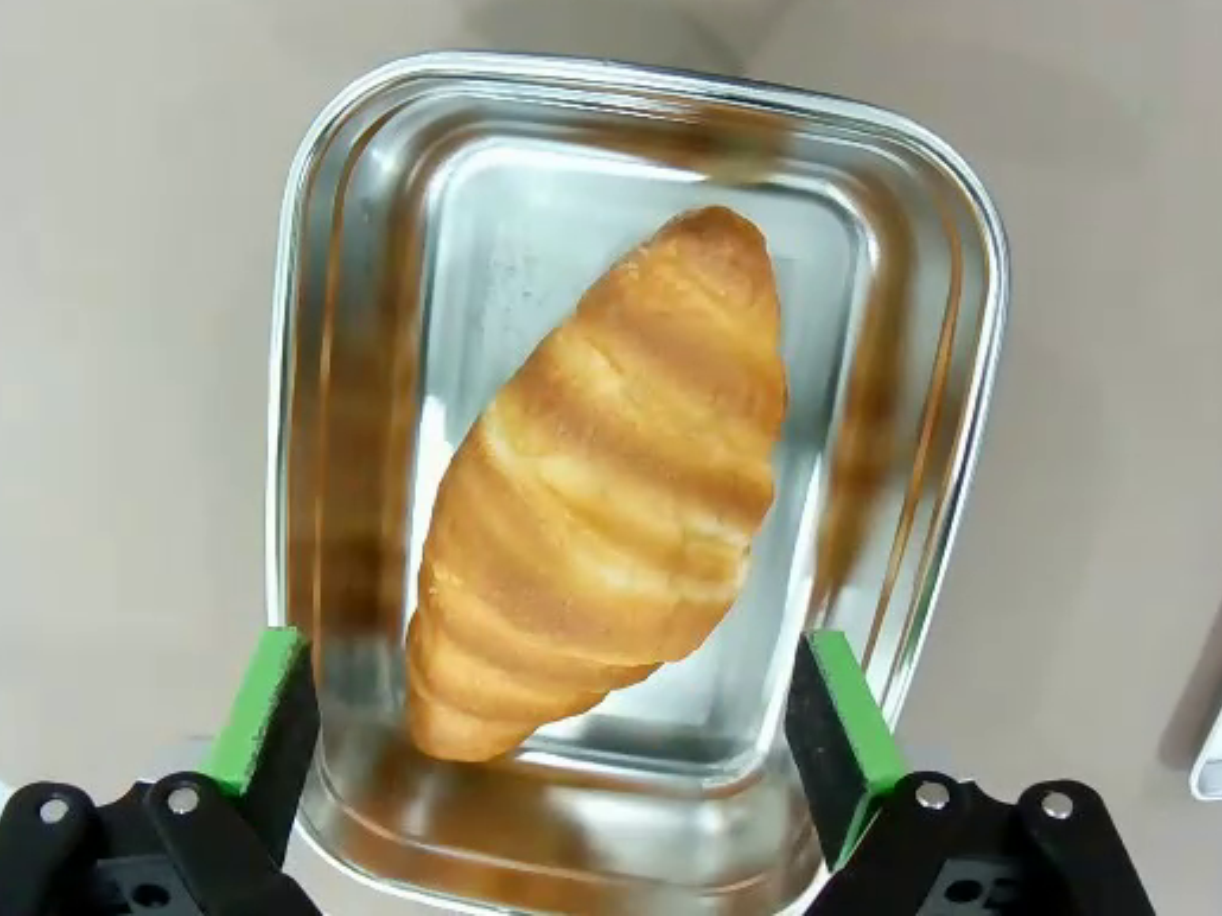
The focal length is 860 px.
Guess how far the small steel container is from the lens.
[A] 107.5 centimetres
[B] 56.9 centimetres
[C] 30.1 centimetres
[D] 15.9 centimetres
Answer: [D]
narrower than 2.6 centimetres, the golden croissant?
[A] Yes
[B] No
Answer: [B]
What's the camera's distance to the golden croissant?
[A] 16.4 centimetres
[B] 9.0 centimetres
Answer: [A]
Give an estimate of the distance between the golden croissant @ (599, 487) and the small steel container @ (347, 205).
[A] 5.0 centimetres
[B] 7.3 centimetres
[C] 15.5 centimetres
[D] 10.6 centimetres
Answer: [B]
